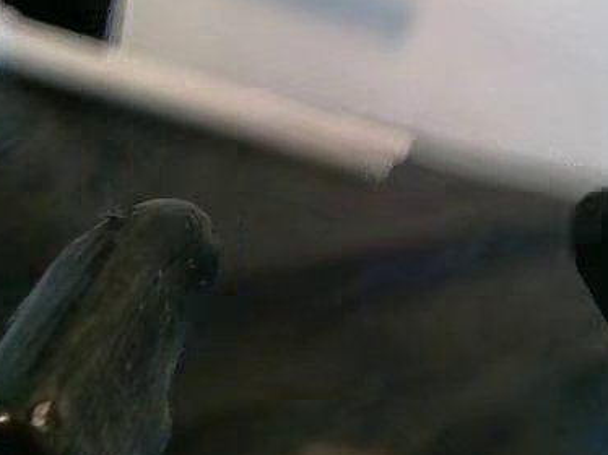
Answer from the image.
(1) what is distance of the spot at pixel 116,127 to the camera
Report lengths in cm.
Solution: 51.1 centimetres.
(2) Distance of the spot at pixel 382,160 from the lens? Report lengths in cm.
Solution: 56.8 centimetres.
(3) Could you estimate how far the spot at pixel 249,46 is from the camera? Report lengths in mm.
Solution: 733 millimetres.
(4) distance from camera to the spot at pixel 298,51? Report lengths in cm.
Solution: 73.2 centimetres.
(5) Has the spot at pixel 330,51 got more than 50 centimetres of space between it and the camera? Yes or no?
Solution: Yes.
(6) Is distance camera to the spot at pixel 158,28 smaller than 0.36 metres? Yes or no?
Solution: No.
